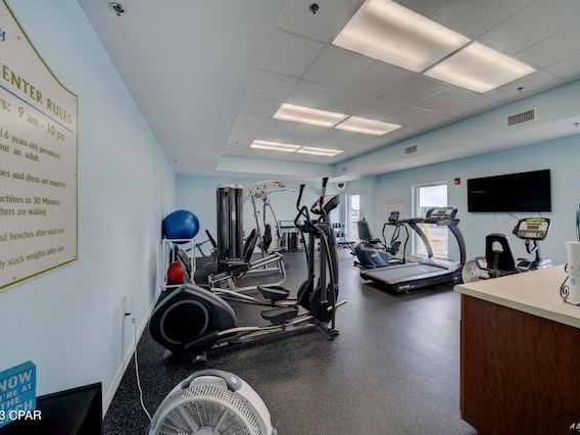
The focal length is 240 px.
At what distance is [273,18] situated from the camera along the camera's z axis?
1.55 meters

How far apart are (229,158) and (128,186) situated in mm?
4794

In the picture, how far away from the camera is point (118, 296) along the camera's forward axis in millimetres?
1960

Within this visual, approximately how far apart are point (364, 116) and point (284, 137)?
5.96ft

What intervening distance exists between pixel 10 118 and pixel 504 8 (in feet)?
10.8

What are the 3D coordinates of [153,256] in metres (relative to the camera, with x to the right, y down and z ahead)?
(-2.00, 0.58, 3.57)

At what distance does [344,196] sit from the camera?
9406 mm

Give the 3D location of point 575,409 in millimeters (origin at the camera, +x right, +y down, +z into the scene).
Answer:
(1184, 798, 966)

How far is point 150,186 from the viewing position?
341 cm

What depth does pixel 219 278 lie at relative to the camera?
402 centimetres

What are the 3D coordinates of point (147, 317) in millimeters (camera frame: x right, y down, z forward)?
(-1798, 1260, 3073)

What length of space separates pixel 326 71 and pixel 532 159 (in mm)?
4321

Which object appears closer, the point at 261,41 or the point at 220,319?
the point at 261,41

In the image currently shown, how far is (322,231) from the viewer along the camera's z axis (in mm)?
2616

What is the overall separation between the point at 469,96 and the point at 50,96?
4.62m

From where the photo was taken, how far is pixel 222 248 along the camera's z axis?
4644 mm

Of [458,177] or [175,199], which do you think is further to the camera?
[175,199]

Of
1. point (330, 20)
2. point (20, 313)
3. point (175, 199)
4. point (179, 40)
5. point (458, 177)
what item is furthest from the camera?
point (175, 199)

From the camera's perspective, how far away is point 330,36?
2.28m

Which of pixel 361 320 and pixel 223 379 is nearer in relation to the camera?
pixel 223 379

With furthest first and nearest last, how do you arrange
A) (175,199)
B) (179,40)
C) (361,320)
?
(175,199), (361,320), (179,40)

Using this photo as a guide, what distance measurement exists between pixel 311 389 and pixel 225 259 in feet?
8.93

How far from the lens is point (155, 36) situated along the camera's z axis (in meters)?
1.65
